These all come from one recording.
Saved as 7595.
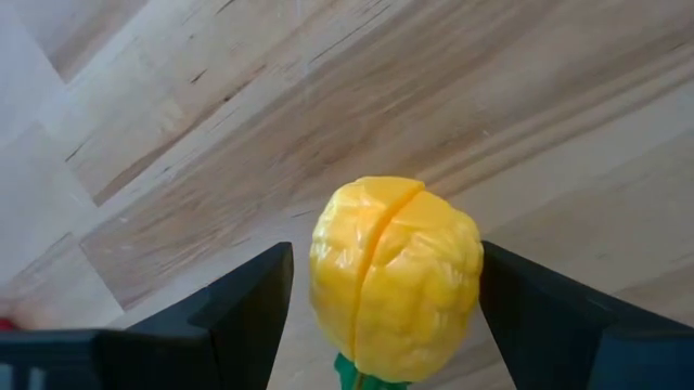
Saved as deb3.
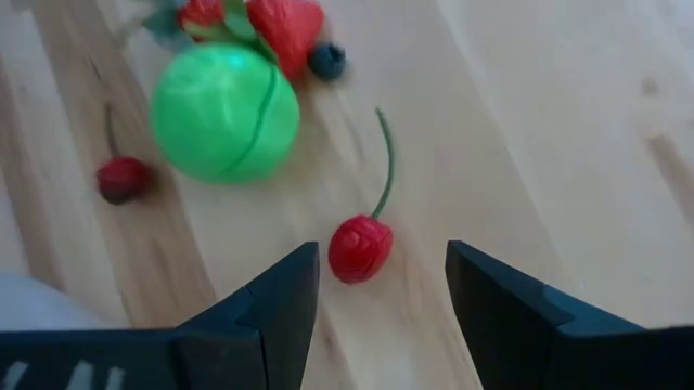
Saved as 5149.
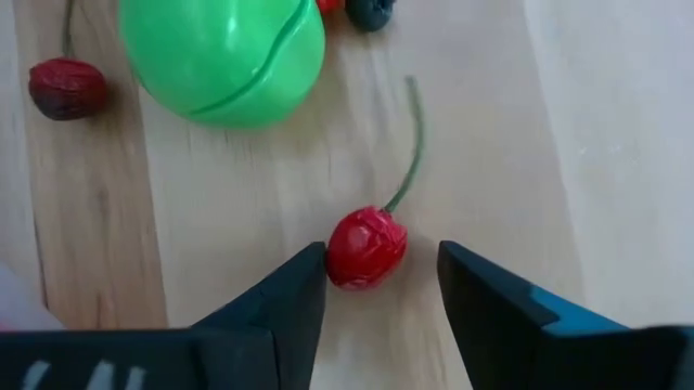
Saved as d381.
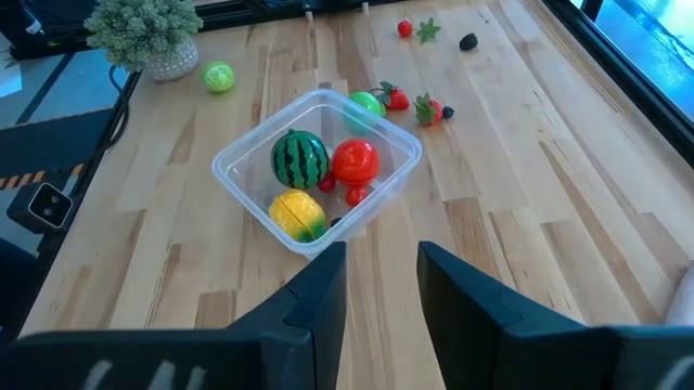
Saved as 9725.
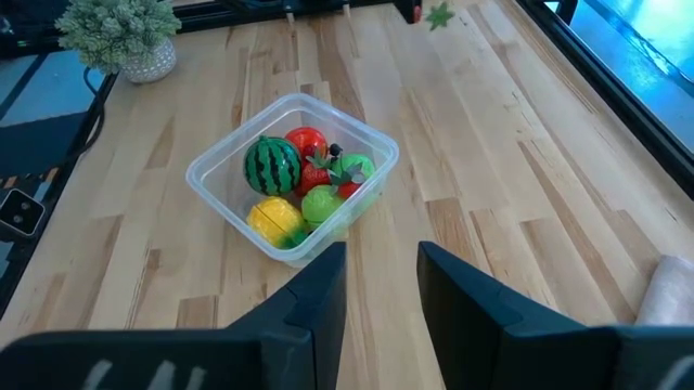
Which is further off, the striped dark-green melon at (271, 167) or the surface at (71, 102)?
surface at (71, 102)
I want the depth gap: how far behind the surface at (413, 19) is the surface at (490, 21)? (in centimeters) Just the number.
13.1
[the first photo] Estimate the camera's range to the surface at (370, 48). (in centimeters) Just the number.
11.6
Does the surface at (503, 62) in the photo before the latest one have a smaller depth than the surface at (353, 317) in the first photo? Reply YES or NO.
NO
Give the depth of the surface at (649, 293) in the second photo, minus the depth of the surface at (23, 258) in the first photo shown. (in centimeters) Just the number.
-4.7
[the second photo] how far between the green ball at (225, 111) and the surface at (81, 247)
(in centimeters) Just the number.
11.0
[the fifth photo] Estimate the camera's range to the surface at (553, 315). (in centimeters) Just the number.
6.4
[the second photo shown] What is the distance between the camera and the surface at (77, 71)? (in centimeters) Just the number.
16.9
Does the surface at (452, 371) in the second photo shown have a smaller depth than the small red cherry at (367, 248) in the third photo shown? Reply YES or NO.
NO
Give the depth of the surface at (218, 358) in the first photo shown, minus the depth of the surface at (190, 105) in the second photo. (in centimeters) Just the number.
-5.2
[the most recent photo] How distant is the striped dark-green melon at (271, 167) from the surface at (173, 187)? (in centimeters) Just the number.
16.9
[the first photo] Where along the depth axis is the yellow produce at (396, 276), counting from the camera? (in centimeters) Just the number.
7.9
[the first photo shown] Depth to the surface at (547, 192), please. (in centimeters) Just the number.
11.2
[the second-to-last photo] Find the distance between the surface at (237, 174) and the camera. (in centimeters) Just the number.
39.4
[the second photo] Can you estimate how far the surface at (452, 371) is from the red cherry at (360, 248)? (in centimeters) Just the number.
5.4
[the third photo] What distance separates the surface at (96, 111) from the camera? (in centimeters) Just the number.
11.5
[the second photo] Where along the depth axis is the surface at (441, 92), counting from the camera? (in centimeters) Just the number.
12.9
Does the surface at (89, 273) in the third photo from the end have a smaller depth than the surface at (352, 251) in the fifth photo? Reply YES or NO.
YES
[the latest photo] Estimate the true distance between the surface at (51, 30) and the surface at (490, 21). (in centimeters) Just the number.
87.6
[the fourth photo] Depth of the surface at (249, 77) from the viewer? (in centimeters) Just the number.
57.3
